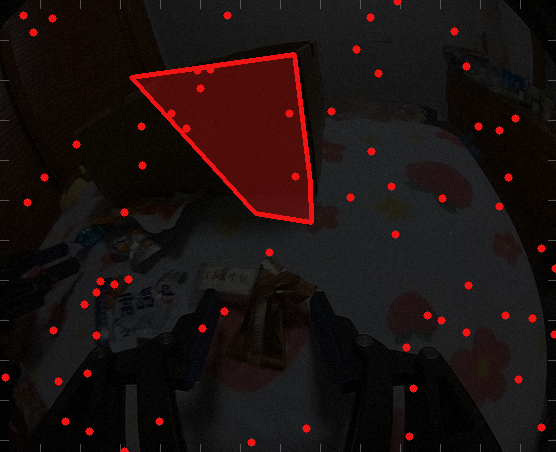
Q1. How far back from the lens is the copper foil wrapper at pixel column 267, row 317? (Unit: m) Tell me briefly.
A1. Maybe 0.118 metres.

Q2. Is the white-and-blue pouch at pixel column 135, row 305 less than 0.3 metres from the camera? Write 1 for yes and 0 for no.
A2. 1

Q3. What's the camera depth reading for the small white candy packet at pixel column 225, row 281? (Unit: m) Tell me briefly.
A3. Maybe 0.141 metres.

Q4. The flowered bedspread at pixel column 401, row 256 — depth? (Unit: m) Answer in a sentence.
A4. The camera is 0.146 metres from the flowered bedspread at pixel column 401, row 256.

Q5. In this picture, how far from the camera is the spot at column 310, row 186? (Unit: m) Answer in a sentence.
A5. The depth is 0.199 metres.

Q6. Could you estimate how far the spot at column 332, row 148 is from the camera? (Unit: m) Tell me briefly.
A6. Looks like 0.256 metres.

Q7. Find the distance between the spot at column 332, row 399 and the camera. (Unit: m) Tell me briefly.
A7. 0.094 metres from the camera.

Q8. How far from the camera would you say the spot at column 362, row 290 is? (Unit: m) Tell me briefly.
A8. Around 0.136 metres.

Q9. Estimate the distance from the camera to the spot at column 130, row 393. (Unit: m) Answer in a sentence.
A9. It's roughly 0.102 metres from the lens.

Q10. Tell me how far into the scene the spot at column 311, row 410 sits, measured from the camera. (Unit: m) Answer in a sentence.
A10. The depth is 0.092 metres.

